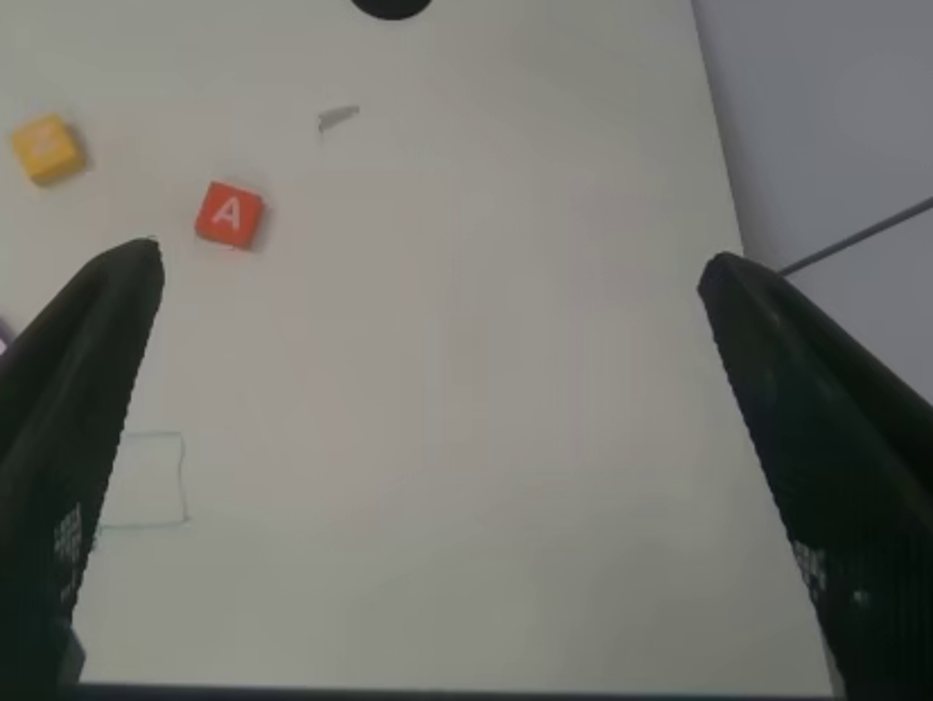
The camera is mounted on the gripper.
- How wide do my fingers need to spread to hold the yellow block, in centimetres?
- 3.1 cm.
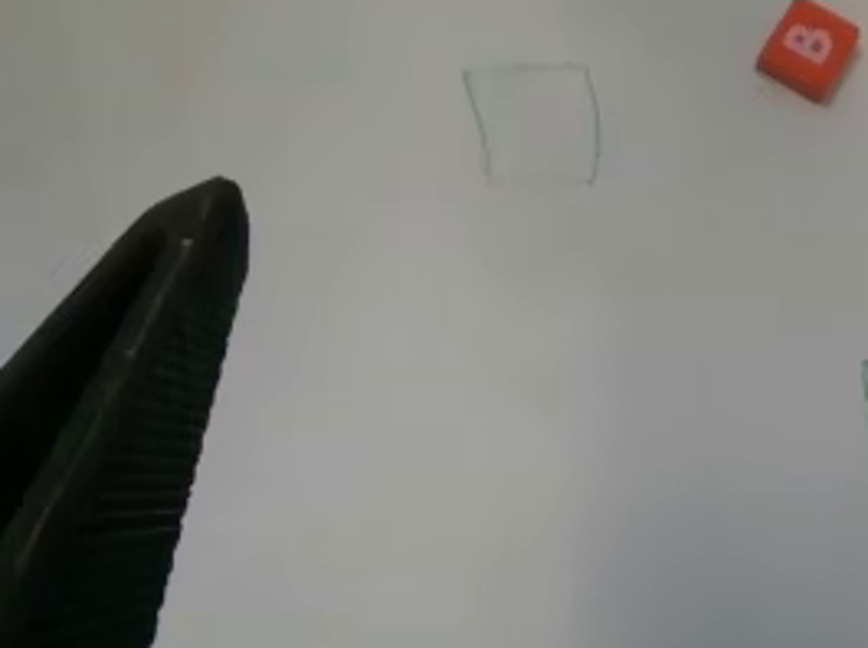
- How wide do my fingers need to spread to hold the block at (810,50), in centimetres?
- 3.1 cm.
